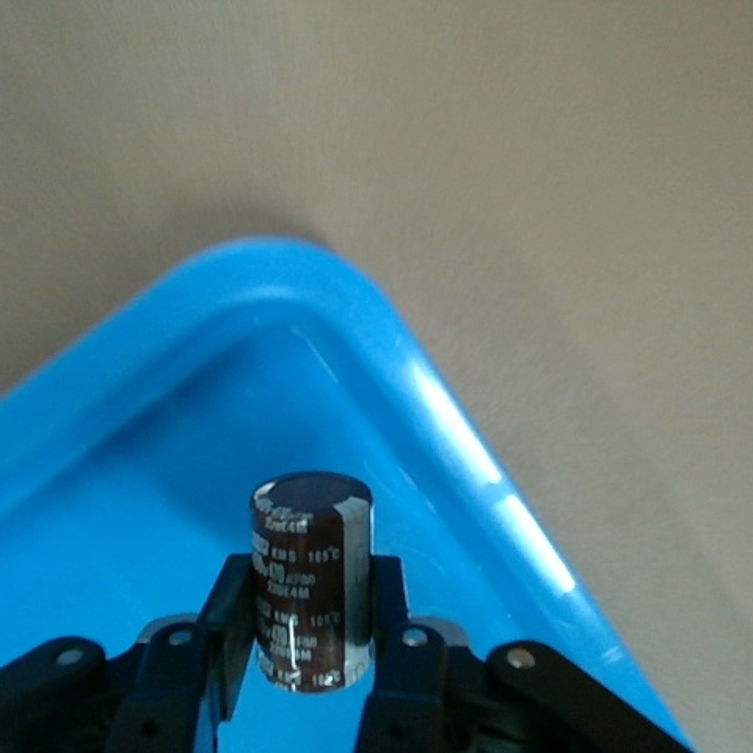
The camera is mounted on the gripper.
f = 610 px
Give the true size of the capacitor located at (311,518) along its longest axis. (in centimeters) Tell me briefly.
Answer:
The physical length of the capacitor located at (311,518) comes to roughly 5.1 centimeters.
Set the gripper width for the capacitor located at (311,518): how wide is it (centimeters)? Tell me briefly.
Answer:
A grasp on the capacitor located at (311,518) requires a jaw opening of about 2.7 centimeters.
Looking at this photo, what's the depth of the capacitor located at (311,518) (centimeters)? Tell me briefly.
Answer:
From the lens, the capacitor located at (311,518) is about 13.4 centimeters away.
